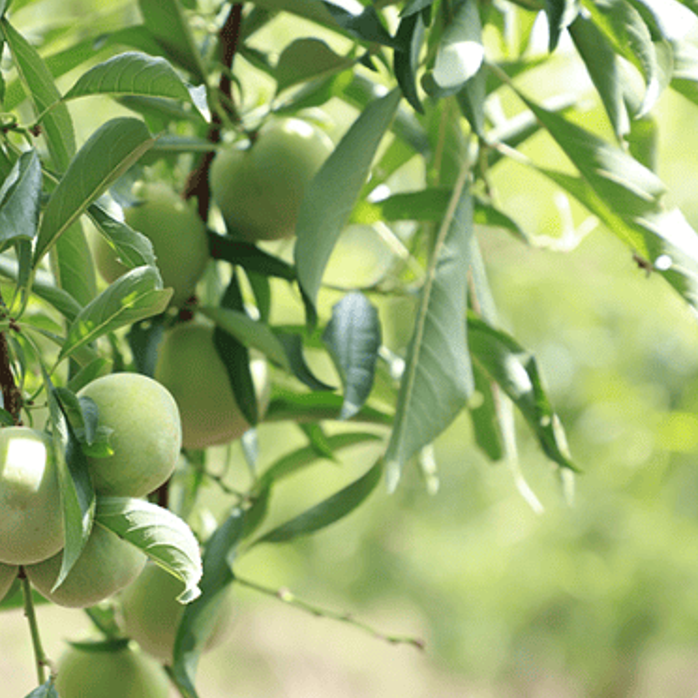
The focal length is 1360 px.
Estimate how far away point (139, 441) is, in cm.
38.5
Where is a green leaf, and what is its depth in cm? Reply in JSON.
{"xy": [436, 342], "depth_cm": 43.5}
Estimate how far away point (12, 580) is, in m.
0.416
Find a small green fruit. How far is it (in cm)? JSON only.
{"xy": [10, 496], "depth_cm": 37.1}
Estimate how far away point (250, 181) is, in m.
0.498
